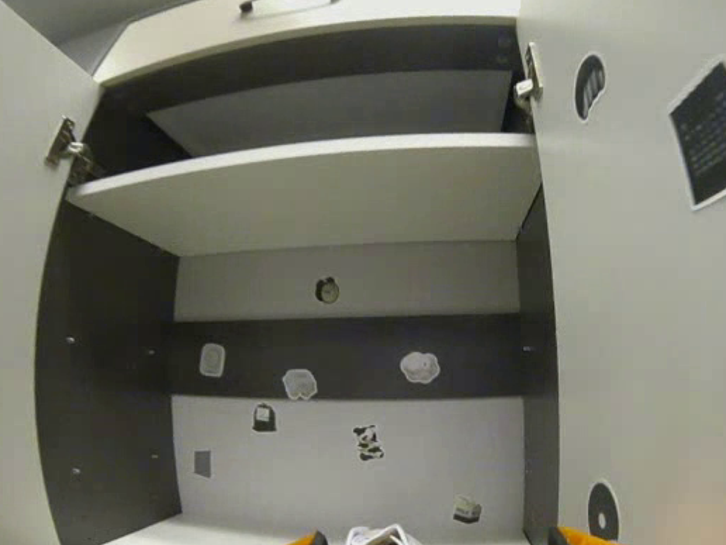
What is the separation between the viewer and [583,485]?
0.20 meters

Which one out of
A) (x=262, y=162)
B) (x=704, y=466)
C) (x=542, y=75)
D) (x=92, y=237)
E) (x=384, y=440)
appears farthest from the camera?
(x=384, y=440)

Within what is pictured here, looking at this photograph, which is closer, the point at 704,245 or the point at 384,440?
the point at 704,245

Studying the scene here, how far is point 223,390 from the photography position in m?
0.60

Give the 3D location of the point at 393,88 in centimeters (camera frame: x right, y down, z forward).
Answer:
(2.9, -25.9, 51.2)

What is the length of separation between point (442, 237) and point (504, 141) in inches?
9.36

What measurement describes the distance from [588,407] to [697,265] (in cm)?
12.9

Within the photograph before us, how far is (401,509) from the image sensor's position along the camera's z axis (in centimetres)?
51.0

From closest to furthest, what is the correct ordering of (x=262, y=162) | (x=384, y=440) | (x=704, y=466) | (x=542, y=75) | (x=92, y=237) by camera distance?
(x=704, y=466), (x=542, y=75), (x=262, y=162), (x=92, y=237), (x=384, y=440)

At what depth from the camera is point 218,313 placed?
24.90 inches

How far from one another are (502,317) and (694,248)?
46.1 centimetres

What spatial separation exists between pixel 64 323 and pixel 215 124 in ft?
1.17

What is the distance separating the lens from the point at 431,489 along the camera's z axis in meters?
0.51

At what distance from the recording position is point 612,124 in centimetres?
17.2

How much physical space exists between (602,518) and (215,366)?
1.817ft

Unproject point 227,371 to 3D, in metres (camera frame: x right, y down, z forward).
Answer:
(-0.197, 0.153, 0.605)

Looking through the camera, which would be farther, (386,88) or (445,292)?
(445,292)

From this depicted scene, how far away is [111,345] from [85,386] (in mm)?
75

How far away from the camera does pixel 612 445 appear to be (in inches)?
6.62

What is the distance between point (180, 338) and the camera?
63.1 cm

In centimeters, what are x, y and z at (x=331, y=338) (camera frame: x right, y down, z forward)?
(-4.3, 9.9, 59.3)

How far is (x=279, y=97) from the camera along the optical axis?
1.738 feet

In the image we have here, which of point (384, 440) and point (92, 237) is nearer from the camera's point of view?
point (92, 237)
